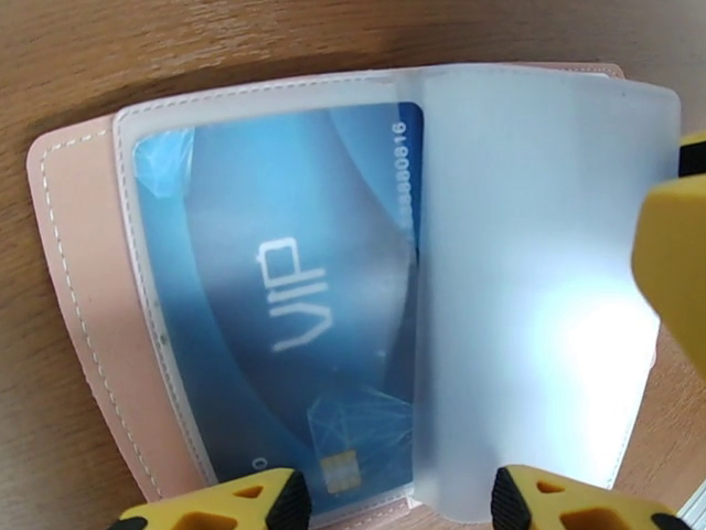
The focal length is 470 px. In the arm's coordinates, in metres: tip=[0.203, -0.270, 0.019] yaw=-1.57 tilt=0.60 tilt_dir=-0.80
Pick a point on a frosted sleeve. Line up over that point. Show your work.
Frosted sleeve: at (524, 267)
Where the gripper would land: (394, 459)
Gap right in the picture ≈ 0.019 m
Gap up in the picture ≈ 0.045 m
Picture right, in the arm's axes = (cos(yaw), sin(yaw)) = (cos(-1.57), sin(-1.57)) = (0.001, -1.000)
Picture up, in the arm's axes = (-sin(yaw), cos(yaw)) = (1.000, 0.001)
Move = gap right × picture right + gap up × picture up = 0.019 × (0.001, -1.000) + 0.045 × (1.000, 0.001) = (0.045, -0.019) m
Goal = tip + move = (0.203, -0.270) + (0.045, -0.019) = (0.248, -0.289) m
Length of the move = √(0.045² + (-0.019)²) = 0.049 m
Already lined up (within 0.02 m)? 0.049 ≥ 0.02, so no
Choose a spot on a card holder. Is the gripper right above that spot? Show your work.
Card holder: at (78, 267)
Where the gripper would land: (394, 459)
Gap right in the picture ≈ -0.063 m
Gap up in the picture ≈ 0.046 m
Picture right, in the arm's axes = (cos(yaw), sin(yaw)) = (cos(-1.57), sin(-1.57)) = (0.001, -1.000)
Picture up, in the arm's axes = (-sin(yaw), cos(yaw)) = (1.000, 0.001)
Move = gap right × picture right + gap up × picture up = -0.063 × (0.001, -1.000) + 0.046 × (1.000, 0.001) = (0.046, 0.063) m
Goal = tip + move = (0.203, -0.270) + (0.046, 0.063) = (0.249, -0.207) m
Length of the move = √(0.046² + 0.063²) = 0.078 m
Lined up (within 0.02 m)? 0.078 ≥ 0.02, so no
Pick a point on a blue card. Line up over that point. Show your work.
Blue card: at (281, 288)
Where the gripper would land: (394, 459)
Gap right in the picture ≈ -0.024 m
Gap up in the picture ≈ 0.041 m
Picture right, in the arm's axes = (cos(yaw), sin(yaw)) = (cos(-1.57), sin(-1.57)) = (0.001, -1.000)
Picture up, in the arm's axes = (-sin(yaw), cos(yaw)) = (1.000, 0.001)
Move = gap right × picture right + gap up × picture up = -0.024 × (0.001, -1.000) + 0.041 × (1.000, 0.001) = (0.041, 0.024) m
Goal = tip + move = (0.203, -0.270) + (0.041, 0.024) = (0.244, -0.246) m
Length of the move = √(0.041² + 0.024²) = 0.048 m
Already lined up (within 0.02 m)? 0.048 ≥ 0.02, so no
